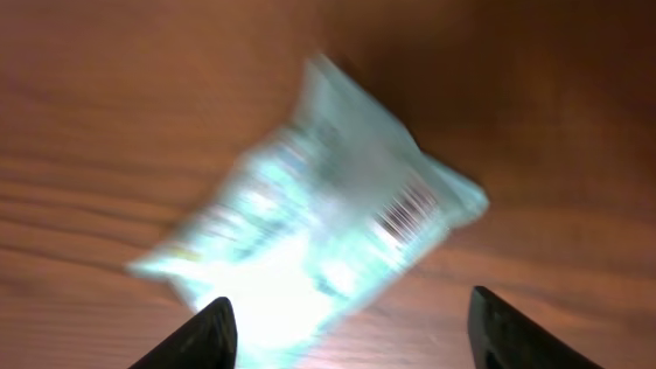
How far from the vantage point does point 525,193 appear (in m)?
0.156

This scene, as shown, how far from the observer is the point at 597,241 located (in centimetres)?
15.2

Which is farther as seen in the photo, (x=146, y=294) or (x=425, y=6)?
(x=146, y=294)

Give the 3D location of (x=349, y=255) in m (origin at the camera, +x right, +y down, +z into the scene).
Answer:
(0.010, 0.031, 0.167)

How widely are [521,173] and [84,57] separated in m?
0.205

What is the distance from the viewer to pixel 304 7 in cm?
16.6

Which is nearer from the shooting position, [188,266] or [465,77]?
[465,77]

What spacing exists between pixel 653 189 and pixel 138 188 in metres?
0.224

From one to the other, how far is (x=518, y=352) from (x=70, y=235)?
0.199 m

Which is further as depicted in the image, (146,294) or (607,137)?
(146,294)

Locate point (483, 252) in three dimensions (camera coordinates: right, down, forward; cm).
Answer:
(6.7, 2.9, 15.9)

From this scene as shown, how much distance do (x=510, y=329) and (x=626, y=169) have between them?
0.123 metres

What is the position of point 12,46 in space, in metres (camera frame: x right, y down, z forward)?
(-0.151, -0.066, 0.186)

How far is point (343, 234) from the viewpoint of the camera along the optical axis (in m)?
0.167

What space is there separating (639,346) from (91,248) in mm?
249

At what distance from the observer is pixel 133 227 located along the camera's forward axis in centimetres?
18.1

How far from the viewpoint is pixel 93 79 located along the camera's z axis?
181 mm

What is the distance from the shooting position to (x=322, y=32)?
0.542ft

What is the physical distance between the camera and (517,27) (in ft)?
0.504

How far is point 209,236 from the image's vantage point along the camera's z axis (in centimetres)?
17.6

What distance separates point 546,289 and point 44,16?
0.260 metres
